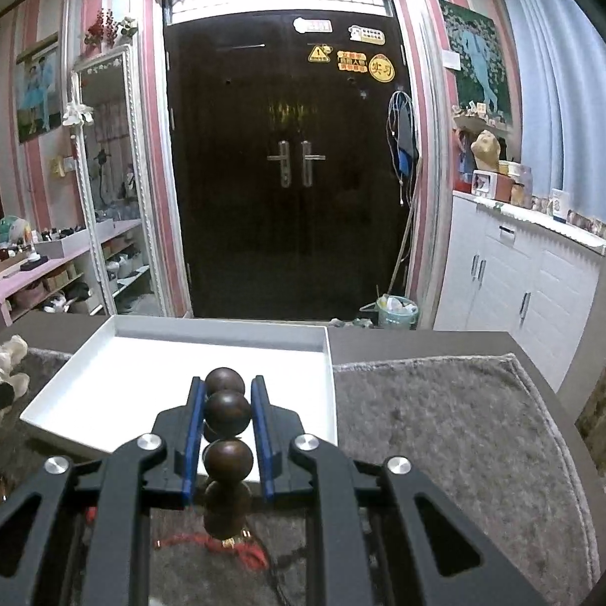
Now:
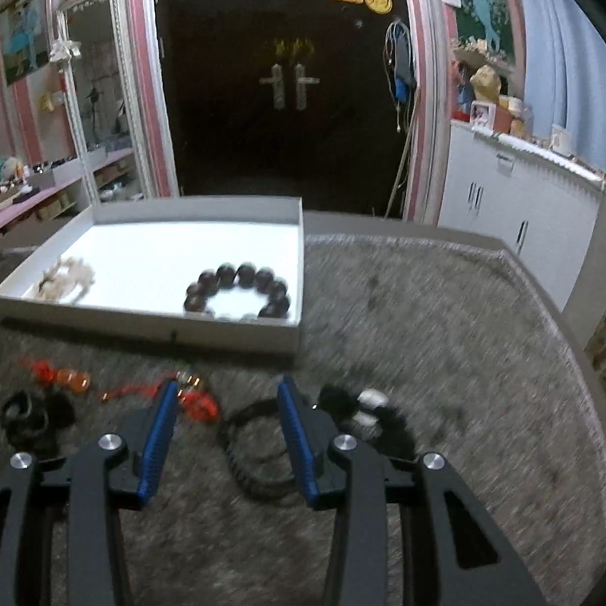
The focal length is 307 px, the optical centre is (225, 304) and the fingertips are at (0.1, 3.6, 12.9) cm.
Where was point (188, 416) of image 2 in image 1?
[239, 562]
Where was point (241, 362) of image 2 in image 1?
[280, 510]
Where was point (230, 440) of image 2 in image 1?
[278, 581]
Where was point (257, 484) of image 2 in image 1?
out of view
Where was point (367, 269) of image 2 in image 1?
[389, 401]
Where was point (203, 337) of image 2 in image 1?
[247, 486]
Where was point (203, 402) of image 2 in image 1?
[252, 550]
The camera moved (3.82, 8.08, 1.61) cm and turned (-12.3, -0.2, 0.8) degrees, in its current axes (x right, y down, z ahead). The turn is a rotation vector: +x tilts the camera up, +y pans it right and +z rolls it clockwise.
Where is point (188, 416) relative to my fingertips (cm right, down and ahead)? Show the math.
Same point in image 1: (239, 562)
Lens distortion: too large to triangulate
Estimated depth ≈ 19.5 cm
Right of the camera ≈ -2.5 cm
Down from the camera ≈ 7.5 cm
Offset = (right, down, depth) - fingertips = (-2.5, 7.5, 19.5) - (0.1, 3.6, 12.9) = (-2.6, 3.9, 6.6) cm
Between the fingers? no
